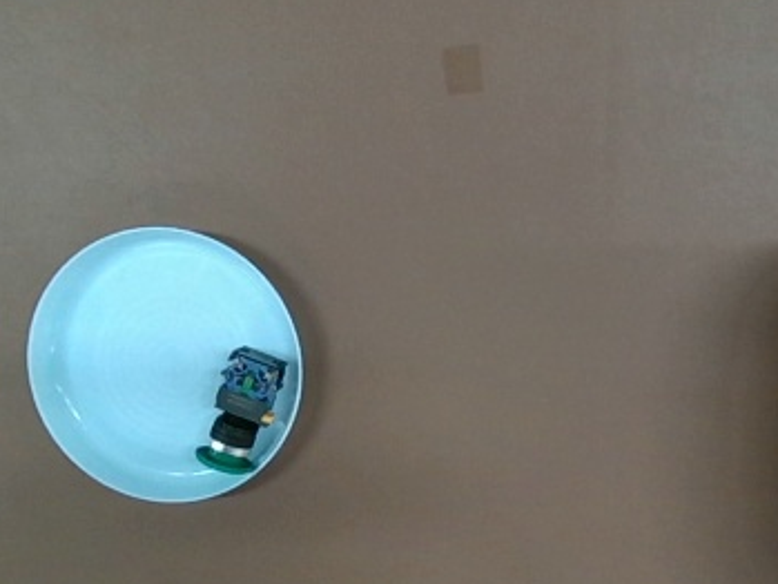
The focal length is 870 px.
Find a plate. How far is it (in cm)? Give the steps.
Pixel: (141, 317)
Edges: (27, 365), (302, 365)
Span in the image = 302 - 27 = 275 px
Real span ≈ 18.5 cm
Distance from the camera = focal length * real span / span in the image = 870 * 18.5 / 275 = 58.5 cm
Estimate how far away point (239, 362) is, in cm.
55.9
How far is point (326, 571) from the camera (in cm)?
60.3
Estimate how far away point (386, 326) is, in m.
0.576
